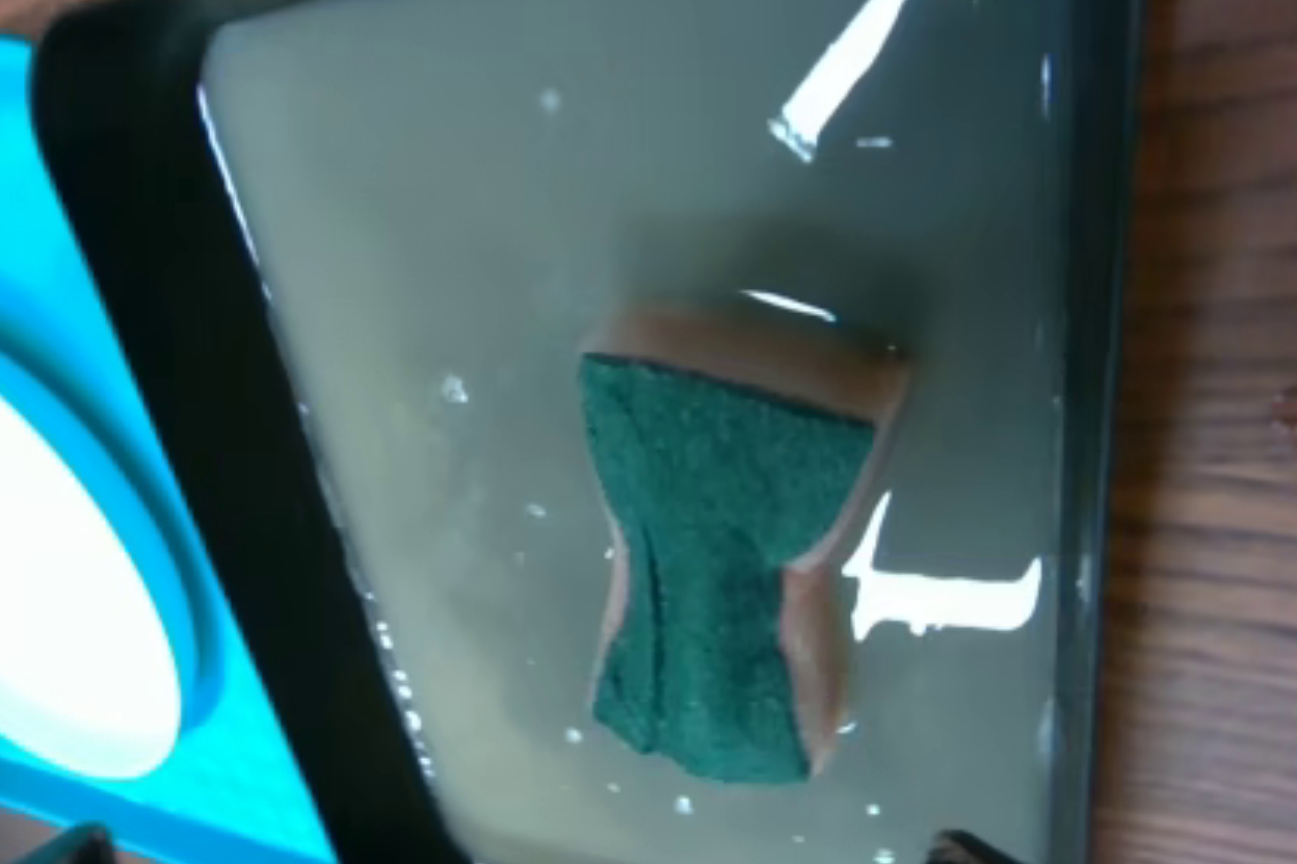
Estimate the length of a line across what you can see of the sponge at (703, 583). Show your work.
True span ≈ 9.4 cm
Endpoints: (671, 759), (752, 323)
Apparent span = √((752 - 671)² + (759 - 323)²) = 443 px
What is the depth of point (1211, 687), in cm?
18.6
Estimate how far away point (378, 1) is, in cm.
18.8
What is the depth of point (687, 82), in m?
0.17
